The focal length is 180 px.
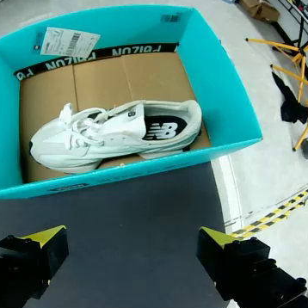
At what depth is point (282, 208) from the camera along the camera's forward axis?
4.112ft

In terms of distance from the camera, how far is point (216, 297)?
1.028 ft

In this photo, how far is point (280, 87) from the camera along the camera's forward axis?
1520mm

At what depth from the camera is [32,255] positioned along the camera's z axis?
0.057 m

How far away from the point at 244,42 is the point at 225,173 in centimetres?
152.6

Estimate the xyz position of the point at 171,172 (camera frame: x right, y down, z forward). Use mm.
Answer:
(34, 35, 351)

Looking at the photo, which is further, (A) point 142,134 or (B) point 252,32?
(B) point 252,32

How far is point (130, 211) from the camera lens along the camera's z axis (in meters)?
0.324

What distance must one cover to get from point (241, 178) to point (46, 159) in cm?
129.1

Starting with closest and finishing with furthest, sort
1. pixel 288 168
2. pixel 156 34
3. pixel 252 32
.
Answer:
pixel 156 34
pixel 288 168
pixel 252 32

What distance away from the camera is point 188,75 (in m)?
0.388

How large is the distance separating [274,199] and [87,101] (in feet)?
5.057

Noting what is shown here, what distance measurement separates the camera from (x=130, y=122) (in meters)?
0.235

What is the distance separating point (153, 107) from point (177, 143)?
2.75 inches

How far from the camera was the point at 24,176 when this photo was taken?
294 mm

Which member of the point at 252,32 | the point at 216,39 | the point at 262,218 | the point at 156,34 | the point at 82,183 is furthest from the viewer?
the point at 252,32

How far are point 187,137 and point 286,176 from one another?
5.220ft

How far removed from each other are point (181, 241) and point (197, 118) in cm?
23.5

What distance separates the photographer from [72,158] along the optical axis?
26.1cm

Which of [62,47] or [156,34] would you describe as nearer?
[62,47]

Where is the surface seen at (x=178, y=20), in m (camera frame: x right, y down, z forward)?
(0.058, -0.275, 0.299)

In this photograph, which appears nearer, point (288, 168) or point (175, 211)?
point (175, 211)

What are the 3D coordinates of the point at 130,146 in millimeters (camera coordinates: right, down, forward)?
(-32, -10, 242)
